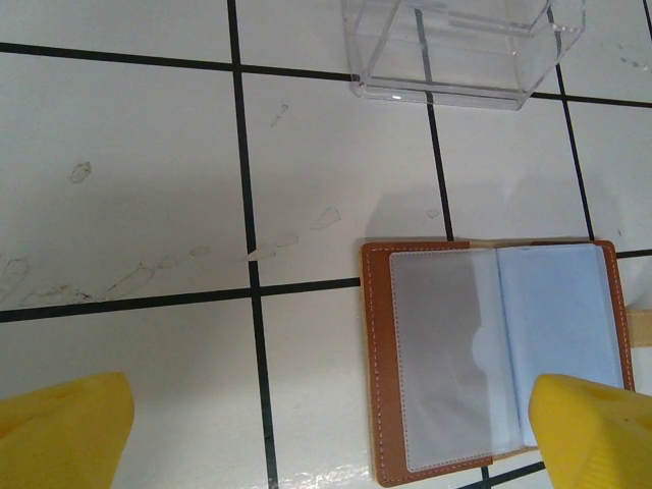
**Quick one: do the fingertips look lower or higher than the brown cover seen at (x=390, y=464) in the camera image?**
higher

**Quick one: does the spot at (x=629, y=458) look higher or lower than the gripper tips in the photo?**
lower

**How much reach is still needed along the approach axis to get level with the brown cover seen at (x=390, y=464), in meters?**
0.043

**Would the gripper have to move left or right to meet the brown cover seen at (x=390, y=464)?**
right

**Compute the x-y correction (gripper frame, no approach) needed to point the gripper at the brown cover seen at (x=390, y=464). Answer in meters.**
right by 0.027, then down by 0.087

